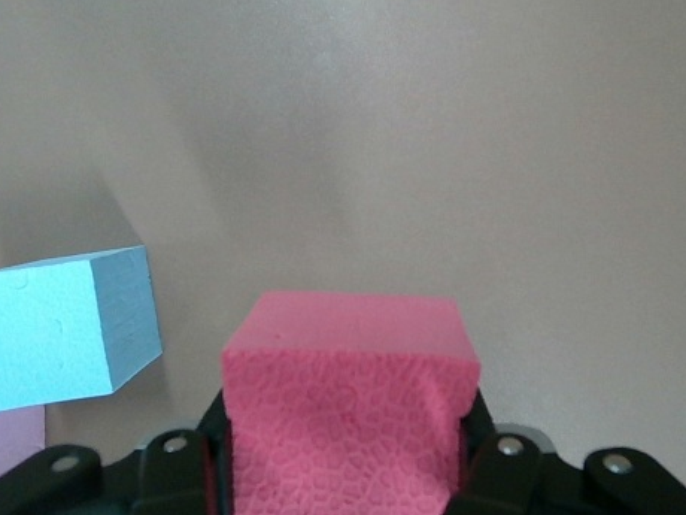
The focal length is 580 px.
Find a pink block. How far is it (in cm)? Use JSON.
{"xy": [352, 387], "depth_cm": 12.5}
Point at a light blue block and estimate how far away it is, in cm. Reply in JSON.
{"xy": [58, 330], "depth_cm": 24.8}
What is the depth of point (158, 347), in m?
0.308
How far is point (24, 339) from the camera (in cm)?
24.7
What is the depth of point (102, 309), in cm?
25.3
